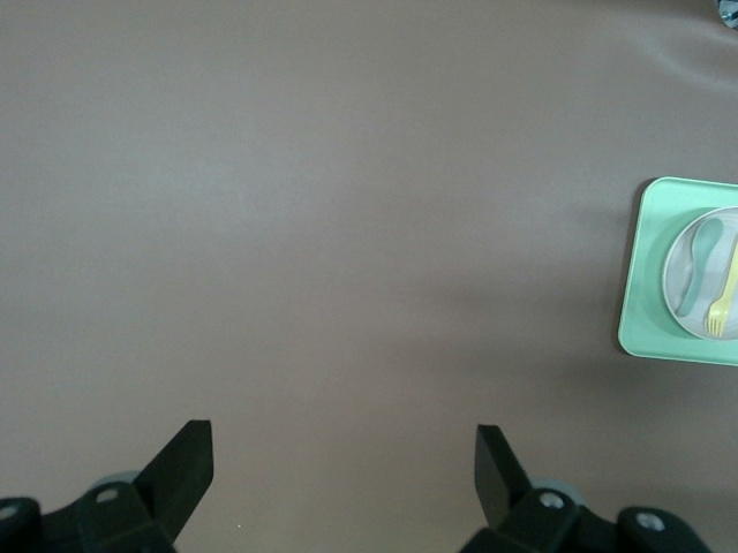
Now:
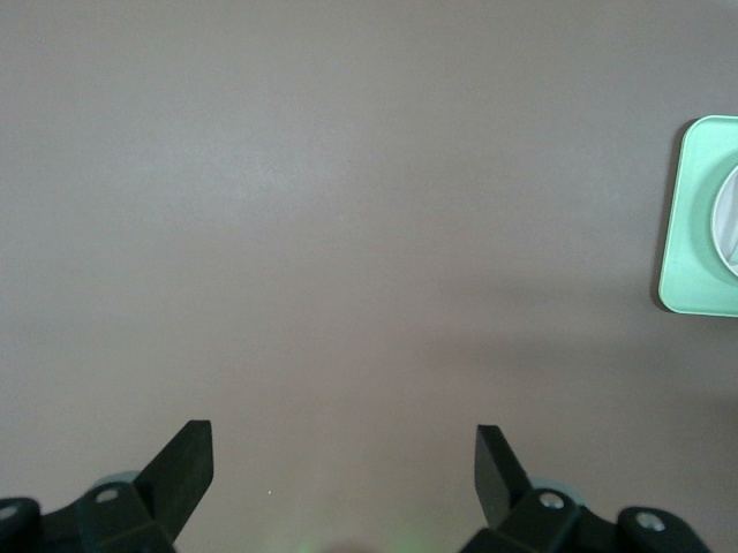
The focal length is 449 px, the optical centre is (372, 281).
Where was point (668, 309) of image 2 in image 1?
[626, 352]
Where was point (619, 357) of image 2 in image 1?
[580, 396]
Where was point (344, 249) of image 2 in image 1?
[323, 284]
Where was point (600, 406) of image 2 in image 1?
[561, 442]
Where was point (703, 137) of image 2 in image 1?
[660, 196]
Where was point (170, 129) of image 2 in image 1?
[153, 157]
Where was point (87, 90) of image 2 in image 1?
[69, 113]
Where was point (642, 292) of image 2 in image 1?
[603, 335]
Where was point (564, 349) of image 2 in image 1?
[529, 387]
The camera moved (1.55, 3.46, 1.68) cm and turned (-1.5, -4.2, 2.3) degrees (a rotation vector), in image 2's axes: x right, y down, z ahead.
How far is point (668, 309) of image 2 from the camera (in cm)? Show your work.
Same point in image 1: (626, 352)
Lens distortion: small
Without the rotation = (626, 352) rotated by (1.5, 4.2, -2.3) degrees = (673, 332)
Shift in y = 332 - 309 = 23 px
Pixels from centre = 332 - 281 = 51 px
Depth = (focal length · move down - pixels from centre · move ahead) / shift = (449 · 3.46 - 51 · 1.68) / 23 = (1553.54 - 85.68) / 23 = 1467.86 / 23 = 63.8 cm
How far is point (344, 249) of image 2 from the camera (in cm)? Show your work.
Same point in image 1: (323, 284)
Lens distortion: small
Without the rotation = (323, 284) rotated by (1.5, 4.2, -2.3) degrees = (356, 274)
Shift in y = 274 - 249 = 25 px
Pixels from centre = 274 - 281 = -7 px
Depth = (focal length · move down - pixels from centre · move ahead) / shift = (449 · 3.46 - (-7) · 1.68) / 25 = (1553.54 - (-11.76)) / 25 = 1565.3 / 25 = 62.6 cm
